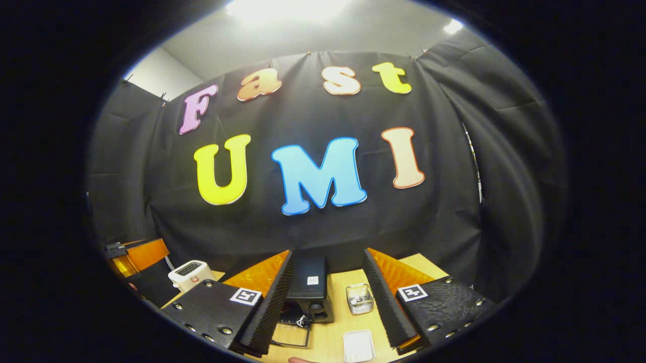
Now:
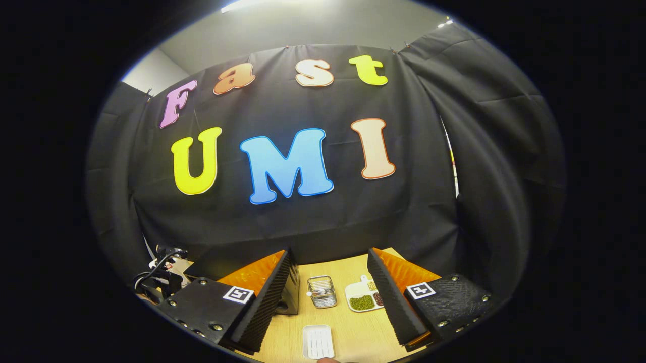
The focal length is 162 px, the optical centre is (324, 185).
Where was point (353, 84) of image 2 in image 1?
[380, 93]
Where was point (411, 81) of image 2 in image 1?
[433, 88]
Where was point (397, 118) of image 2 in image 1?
[423, 126]
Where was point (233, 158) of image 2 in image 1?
[264, 167]
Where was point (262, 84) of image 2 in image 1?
[290, 91]
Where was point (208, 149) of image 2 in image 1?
[236, 158]
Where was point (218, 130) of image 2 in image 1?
[246, 138]
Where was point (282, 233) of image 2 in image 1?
[315, 243]
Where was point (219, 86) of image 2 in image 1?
[243, 92]
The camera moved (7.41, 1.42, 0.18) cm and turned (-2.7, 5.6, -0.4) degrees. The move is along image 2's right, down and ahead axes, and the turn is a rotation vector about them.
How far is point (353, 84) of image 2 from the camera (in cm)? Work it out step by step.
In image 1: (380, 93)
Lens distortion: too large to triangulate
Depth ~ 64.6 cm
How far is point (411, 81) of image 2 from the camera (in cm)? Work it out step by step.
In image 1: (433, 88)
Lens distortion: too large to triangulate
Depth ~ 64.0 cm
